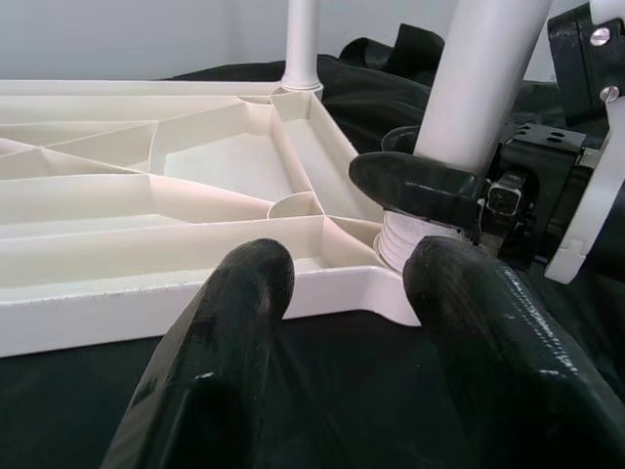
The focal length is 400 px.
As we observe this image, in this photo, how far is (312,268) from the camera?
236 millimetres

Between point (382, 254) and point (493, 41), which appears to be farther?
point (382, 254)

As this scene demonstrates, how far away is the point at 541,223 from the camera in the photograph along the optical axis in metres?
0.16

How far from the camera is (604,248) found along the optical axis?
0.493ft

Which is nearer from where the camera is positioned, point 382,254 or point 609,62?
point 609,62

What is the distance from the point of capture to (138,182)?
0.802ft

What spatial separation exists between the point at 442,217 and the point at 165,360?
0.14 m

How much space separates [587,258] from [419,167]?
0.07 m

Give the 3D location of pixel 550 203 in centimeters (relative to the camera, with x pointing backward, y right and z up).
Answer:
(-15.4, 8.9, 1.2)

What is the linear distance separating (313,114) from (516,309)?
1.129 feet

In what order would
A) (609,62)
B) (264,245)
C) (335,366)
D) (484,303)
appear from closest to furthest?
(484,303), (264,245), (609,62), (335,366)

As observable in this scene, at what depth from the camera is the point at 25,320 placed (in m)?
0.17

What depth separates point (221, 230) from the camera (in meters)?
0.22

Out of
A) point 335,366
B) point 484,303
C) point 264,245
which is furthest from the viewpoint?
point 335,366

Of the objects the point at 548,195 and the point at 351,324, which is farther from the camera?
the point at 351,324

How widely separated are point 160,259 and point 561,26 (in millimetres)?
202

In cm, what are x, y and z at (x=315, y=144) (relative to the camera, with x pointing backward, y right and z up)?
(-35.6, -0.1, 8.0)

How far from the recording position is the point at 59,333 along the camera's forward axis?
0.18 metres

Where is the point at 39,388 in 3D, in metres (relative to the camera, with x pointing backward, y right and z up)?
(-0.176, -0.121, -0.067)

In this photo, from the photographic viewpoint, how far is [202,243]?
0.22 metres

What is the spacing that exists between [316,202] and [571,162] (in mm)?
132

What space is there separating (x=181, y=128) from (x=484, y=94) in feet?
0.81

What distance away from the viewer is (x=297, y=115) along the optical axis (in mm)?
398
